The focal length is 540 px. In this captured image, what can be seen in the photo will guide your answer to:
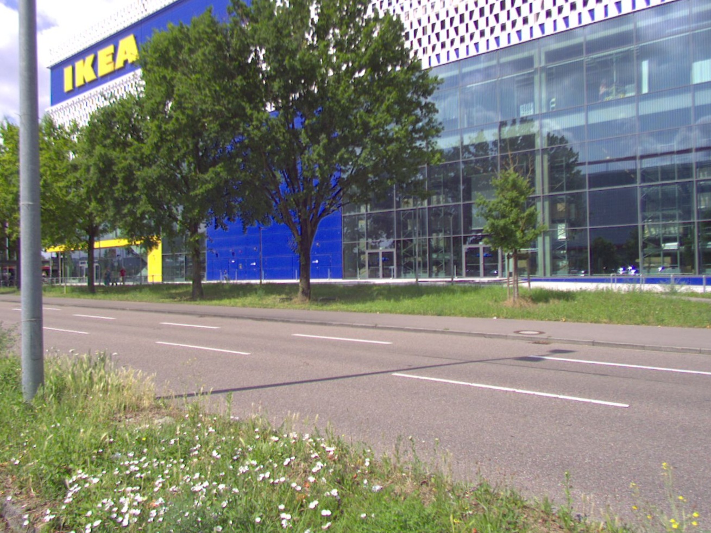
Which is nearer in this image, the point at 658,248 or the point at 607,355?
the point at 607,355

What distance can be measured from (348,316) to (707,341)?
1136 cm

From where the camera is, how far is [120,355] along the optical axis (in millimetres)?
10062

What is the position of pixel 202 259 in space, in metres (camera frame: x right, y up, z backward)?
(-8.61, 0.40, -29.71)

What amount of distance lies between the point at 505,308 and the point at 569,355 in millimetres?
9054

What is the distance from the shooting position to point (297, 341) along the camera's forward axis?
13.2 metres

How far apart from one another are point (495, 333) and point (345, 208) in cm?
1316

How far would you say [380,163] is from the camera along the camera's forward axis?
22.5 m

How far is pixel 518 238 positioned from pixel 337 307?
28.5ft

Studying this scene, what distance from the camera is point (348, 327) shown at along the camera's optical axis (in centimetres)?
1738

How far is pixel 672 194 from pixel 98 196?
31956 millimetres

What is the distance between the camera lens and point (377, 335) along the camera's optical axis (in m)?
15.8

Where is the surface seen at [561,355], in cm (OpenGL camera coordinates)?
(420, -177, -1160)

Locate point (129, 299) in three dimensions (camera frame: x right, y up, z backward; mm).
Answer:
(-14693, -2089, -33961)

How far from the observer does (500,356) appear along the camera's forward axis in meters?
10.9

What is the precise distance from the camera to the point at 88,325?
18218 mm

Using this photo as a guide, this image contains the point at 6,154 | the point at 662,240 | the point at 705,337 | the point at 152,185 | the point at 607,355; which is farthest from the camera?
the point at 6,154

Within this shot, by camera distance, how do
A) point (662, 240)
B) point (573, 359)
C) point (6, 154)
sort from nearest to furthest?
point (573, 359) → point (662, 240) → point (6, 154)

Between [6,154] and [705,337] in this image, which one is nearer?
[705,337]

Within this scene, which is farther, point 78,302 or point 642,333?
point 78,302

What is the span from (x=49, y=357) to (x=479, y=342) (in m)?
9.98

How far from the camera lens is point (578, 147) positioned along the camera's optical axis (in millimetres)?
34704

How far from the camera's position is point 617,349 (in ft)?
41.6
